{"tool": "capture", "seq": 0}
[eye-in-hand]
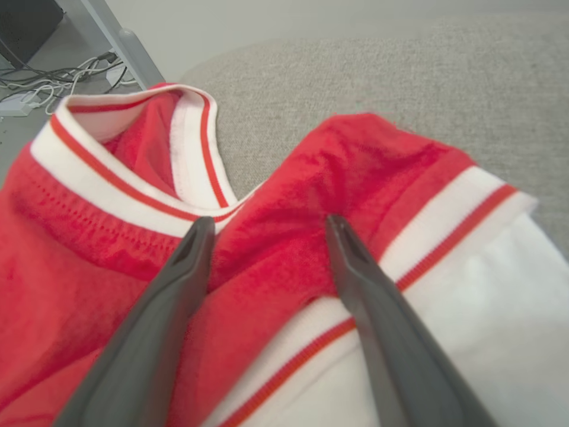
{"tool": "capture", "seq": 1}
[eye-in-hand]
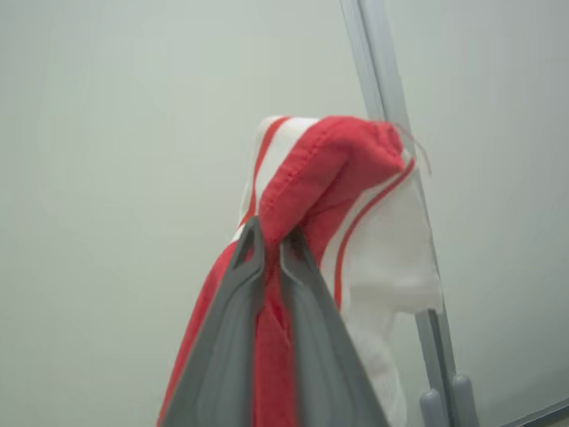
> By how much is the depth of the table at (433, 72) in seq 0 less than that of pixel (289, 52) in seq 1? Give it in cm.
30.3 centimetres.
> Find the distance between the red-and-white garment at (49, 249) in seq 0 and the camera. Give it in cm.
8.4 centimetres.
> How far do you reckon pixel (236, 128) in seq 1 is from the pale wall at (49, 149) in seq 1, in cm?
26.6 centimetres.
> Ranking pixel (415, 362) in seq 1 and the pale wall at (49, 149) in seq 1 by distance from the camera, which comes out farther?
Pixel (415, 362) in seq 1.
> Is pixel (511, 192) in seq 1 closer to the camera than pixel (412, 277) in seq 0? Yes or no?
No.
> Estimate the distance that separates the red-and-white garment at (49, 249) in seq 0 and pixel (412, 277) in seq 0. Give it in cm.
10.4 centimetres.
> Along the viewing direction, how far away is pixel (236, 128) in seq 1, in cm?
43.0 centimetres.
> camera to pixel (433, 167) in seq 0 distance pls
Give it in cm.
9.1 centimetres.
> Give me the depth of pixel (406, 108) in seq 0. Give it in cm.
12.1 centimetres.
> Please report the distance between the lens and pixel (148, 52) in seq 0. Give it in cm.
60.2 centimetres.
